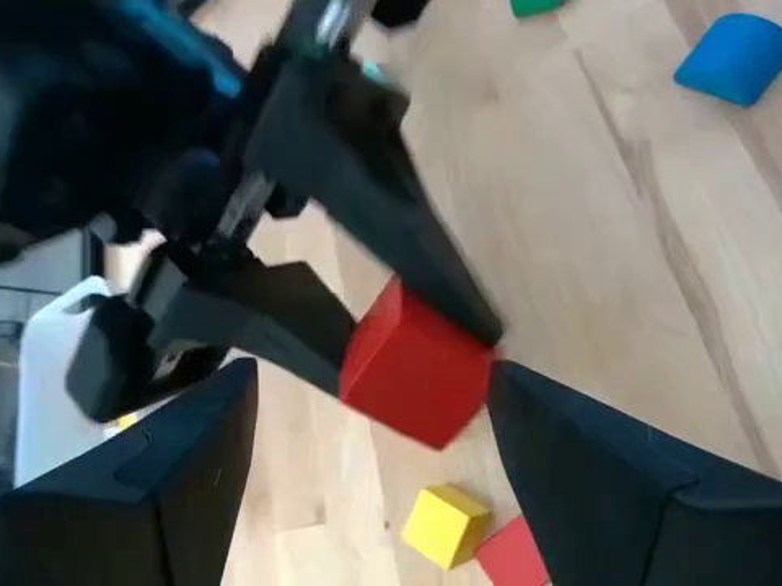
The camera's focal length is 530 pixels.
(1) how far left or right do the fingers have to go to be in line with the red block at x=416, y=365
Solution: 10 mm right
(2) Which of the small yellow block at x=445, y=528 and the blue block at x=742, y=54 sits nearer to my fingertips?
1. the blue block
2. the small yellow block
Solution: 2
(3) From the camera, how far is the red block at x=416, y=365?
1. 124 mm
2. 215 mm
Solution: 1
